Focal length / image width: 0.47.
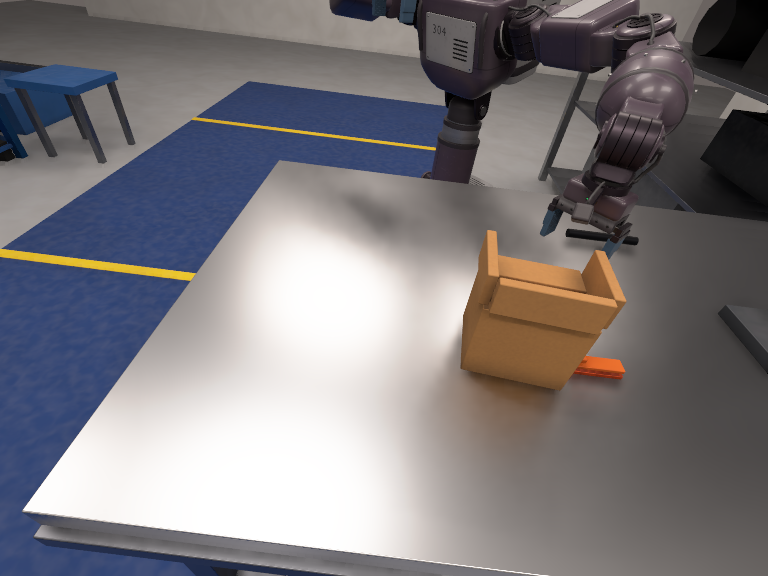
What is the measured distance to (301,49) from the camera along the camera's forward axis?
20.929ft

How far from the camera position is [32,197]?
7.545 feet

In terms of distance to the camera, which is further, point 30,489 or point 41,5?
point 41,5

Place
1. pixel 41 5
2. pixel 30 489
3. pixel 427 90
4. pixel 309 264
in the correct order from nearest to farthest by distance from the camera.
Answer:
pixel 309 264
pixel 30 489
pixel 427 90
pixel 41 5

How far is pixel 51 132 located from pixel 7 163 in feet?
1.939

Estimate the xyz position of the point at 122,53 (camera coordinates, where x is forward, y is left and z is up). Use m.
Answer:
(5.060, 3.528, 3.164)

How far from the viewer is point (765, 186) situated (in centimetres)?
167.6

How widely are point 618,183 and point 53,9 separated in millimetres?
10385

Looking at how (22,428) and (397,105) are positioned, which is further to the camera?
(397,105)

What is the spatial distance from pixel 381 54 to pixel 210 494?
7698mm

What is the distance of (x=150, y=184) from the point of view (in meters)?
2.535

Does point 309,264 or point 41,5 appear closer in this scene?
point 309,264

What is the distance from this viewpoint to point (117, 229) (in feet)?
6.980

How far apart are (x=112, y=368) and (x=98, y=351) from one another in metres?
0.122

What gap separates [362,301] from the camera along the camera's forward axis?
2.159 ft

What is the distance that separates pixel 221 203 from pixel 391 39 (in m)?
5.844

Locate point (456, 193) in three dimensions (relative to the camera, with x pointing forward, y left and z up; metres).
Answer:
(1.006, -0.194, 0.253)

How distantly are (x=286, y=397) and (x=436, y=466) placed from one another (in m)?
0.213

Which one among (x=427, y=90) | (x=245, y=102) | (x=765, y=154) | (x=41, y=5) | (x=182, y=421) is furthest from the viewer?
(x=41, y=5)

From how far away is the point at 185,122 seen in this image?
11.287 feet

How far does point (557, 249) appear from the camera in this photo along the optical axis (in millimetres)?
845

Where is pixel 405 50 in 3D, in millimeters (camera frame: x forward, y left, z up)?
(6753, -387, 4276)

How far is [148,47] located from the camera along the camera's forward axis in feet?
17.887
